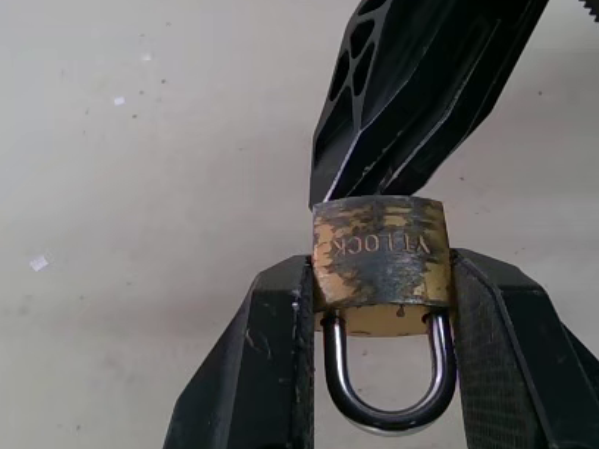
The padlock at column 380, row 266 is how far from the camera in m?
0.090 metres
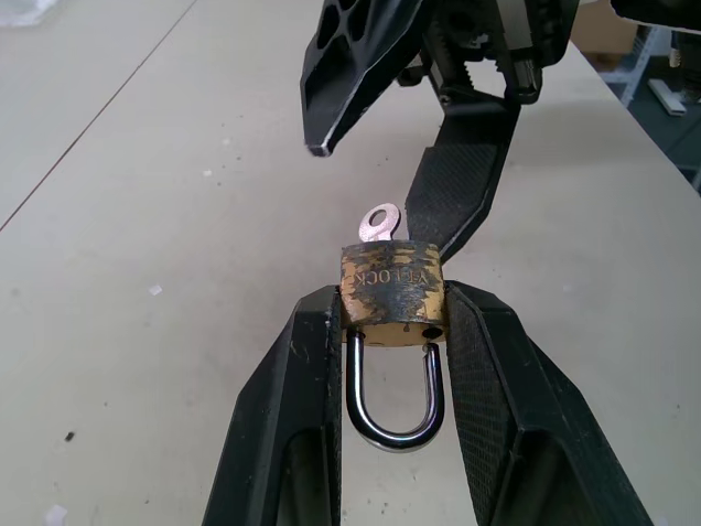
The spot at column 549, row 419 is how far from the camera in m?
0.060 metres
